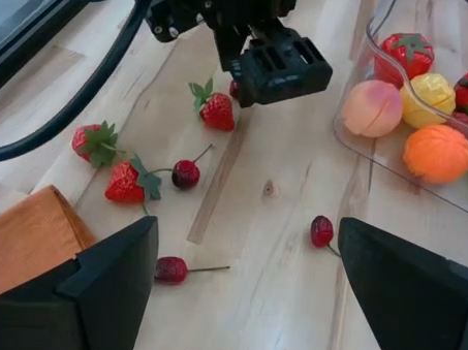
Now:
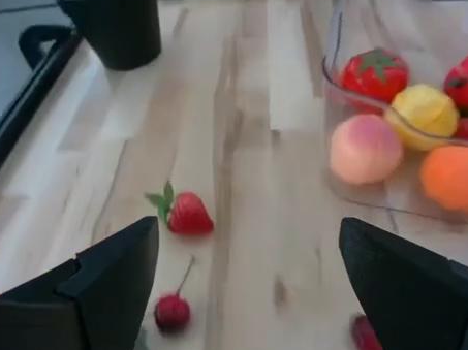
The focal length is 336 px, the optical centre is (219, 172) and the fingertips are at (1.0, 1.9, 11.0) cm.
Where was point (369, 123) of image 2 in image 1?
[384, 90]
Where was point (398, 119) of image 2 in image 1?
[408, 94]
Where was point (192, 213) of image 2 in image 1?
[222, 110]
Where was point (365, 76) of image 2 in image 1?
[397, 51]
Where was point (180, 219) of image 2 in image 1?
[212, 110]
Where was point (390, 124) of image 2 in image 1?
[400, 96]
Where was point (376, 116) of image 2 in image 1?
[394, 86]
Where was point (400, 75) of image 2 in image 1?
[425, 62]
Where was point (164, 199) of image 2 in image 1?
[204, 92]
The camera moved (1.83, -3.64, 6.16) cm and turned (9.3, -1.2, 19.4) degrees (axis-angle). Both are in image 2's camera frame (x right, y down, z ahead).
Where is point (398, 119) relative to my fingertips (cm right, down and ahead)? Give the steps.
Same point in image 1: (408, 94)
Lens distortion: small
With the camera's turn undone = (408, 94) rotated by (-9.3, 1.2, -19.4) degrees = (383, 91)
Parallax in y = 91 - 119 = -28 px
Pixels from centre = 91 - 172 = -81 px
Depth = (focal length × move down - pixels from centre × move ahead) / parallax = (336 × (-3.64) - (-81) × 6.16) / (-28) = (-1223.04 - (-498.96)) / (-28) = -724.08 / (-28) = 25.9 cm
Right of the camera = (x - centre x) × depth / focal length = (398 - 219) × 25.9 / 336 = 13.8 cm
Down from the camera = (y - centre y) × depth / focal length = (119 - 172) × 25.9 / 336 = -4.1 cm
From the fingertips = (right, down, depth) - fingertips = (13.8, -4.1, 25.9) - (1.0, 1.9, 11.0) = (12.8, -6.0, 14.9) cm
Between the fingers? no
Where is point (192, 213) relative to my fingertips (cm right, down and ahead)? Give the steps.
Same point in image 1: (222, 110)
Lens distortion: small
With the camera's turn undone = (222, 110) rotated by (-9.3, 1.2, -19.4) degrees = (217, 166)
Parallax in y = 166 - 213 = -47 px
Pixels from centre = 166 - 172 = -6 px
Depth = (focal length × move down - pixels from centre × move ahead) / parallax = (336 × (-3.64) - (-6) × 6.16) / (-47) = (-1223.04 - (-36.96)) / (-47) = -1186.08 / (-47) = 25.2 cm
Right of the camera = (x - centre x) × depth / focal length = (192 - 219) × 25.2 / 336 = -2.0 cm
Down from the camera = (y - centre y) × depth / focal length = (213 - 172) × 25.2 / 336 = 3.1 cm
From the fingertips = (right, down, depth) - fingertips = (-2.0, 3.1, 25.2) - (1.0, 1.9, 11.0) = (-3.0, 1.2, 14.2) cm
Between the fingers? no
